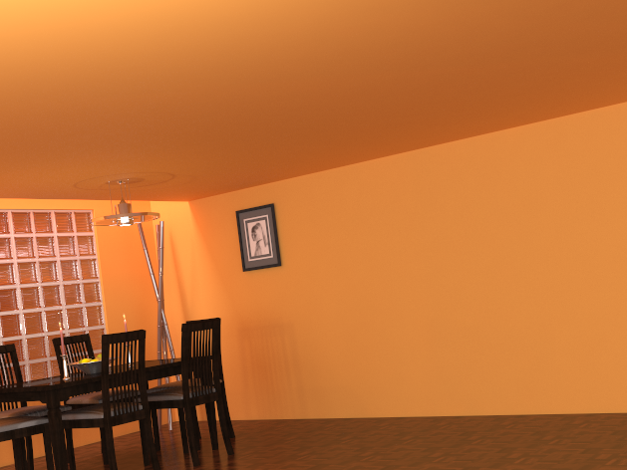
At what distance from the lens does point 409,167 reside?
5.73 m

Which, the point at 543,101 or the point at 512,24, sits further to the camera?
the point at 543,101

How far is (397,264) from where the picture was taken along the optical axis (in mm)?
5795

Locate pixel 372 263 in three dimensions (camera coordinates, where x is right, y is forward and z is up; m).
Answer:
(0.39, 5.91, -0.19)

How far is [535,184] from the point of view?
5.23 m

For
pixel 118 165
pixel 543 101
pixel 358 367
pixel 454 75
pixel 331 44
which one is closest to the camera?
pixel 331 44

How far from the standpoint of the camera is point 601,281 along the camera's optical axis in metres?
5.01

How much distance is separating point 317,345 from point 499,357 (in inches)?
54.0

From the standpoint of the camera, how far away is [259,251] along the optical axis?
21.2 ft

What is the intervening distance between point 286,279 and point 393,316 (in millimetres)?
915

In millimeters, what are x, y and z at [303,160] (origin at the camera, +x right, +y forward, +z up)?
(-63, 5566, 464)

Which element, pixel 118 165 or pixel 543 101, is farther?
pixel 118 165

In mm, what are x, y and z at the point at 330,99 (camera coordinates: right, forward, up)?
(74, 3905, 595)

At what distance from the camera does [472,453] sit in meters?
4.31

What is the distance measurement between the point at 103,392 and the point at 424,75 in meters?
2.27

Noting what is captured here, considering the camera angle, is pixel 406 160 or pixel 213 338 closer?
pixel 213 338

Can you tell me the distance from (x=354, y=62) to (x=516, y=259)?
2.38m

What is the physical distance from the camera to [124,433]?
6585mm

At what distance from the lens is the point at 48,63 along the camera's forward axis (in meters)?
2.86

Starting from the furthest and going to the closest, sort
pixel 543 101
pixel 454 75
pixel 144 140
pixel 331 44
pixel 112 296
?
pixel 112 296 > pixel 543 101 > pixel 144 140 > pixel 454 75 > pixel 331 44

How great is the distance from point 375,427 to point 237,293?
5.47 ft

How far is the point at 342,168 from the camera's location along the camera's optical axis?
604cm

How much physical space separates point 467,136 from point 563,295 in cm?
112
